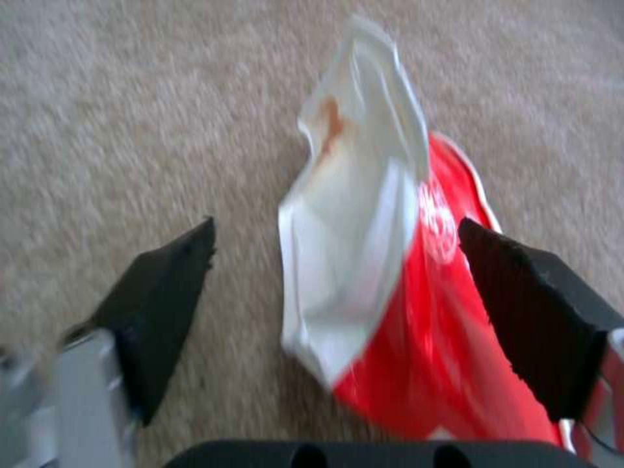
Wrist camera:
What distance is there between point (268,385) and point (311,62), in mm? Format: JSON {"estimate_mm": 167}
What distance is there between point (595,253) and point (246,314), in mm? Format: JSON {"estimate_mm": 201}
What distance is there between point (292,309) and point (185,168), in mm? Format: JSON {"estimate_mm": 72}
